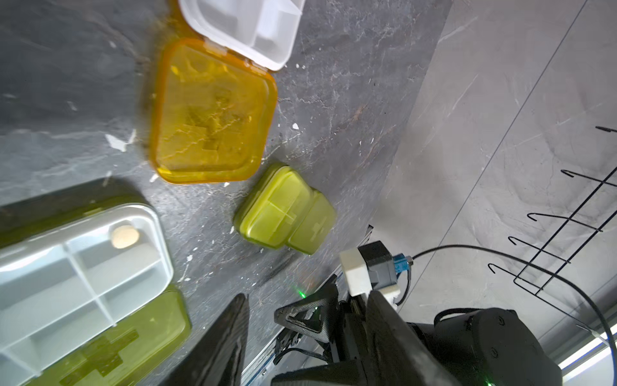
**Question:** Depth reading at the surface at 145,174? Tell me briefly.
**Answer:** Looks like 11.6 centimetres.

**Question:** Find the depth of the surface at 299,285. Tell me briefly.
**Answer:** Estimated at 37.9 centimetres.

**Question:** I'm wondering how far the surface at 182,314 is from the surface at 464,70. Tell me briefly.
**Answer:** 61.0 centimetres

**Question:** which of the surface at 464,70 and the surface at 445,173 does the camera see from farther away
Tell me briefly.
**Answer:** The surface at 445,173 is more distant.

